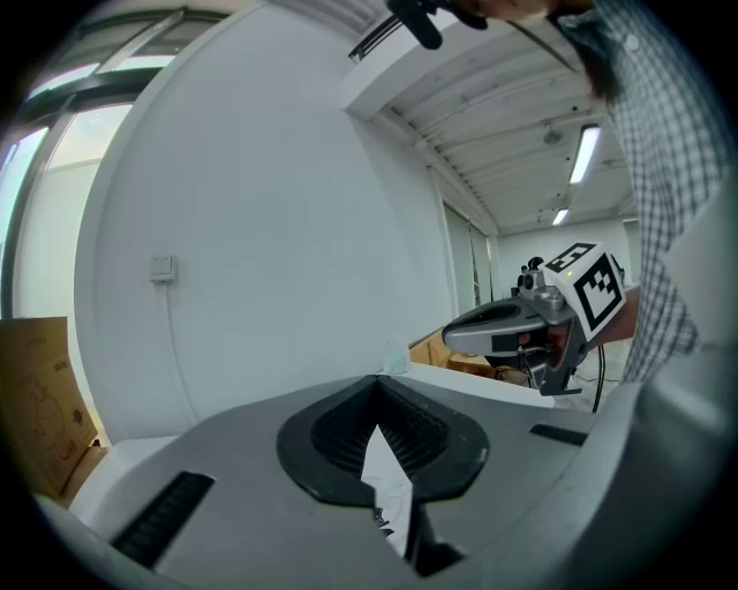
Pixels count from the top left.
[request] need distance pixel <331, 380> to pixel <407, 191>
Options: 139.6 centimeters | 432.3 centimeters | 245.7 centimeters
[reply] 139.6 centimeters
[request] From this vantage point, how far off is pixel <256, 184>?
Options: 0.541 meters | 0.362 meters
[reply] 0.541 meters
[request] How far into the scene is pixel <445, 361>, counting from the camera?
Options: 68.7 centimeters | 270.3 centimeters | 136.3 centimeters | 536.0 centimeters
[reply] 136.3 centimeters
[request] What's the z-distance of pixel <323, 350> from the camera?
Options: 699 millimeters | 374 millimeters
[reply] 699 millimeters
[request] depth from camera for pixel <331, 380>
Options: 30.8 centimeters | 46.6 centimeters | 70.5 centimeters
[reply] 70.5 centimeters
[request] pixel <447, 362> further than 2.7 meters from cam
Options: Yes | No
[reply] No
